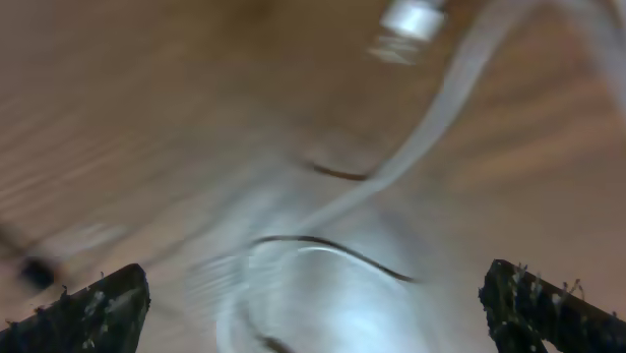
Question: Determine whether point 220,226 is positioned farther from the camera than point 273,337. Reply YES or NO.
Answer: NO

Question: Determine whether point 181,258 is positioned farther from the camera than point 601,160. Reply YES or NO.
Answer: YES

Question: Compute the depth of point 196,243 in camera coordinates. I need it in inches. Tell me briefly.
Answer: Point 196,243 appears at a camera distance of 7.9 inches.

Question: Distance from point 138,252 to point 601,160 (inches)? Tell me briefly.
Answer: Measured in 3D, the distance from point 601,160 to point 138,252 is 10.6 inches.

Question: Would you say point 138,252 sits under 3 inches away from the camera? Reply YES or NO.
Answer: NO

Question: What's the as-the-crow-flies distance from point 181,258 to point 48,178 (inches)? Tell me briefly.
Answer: The estimated distance from point 48,178 to point 181,258 is 3.5 inches.

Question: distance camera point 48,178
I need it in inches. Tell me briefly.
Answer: From where the picture was taken, point 48,178 is about 7.5 inches away.

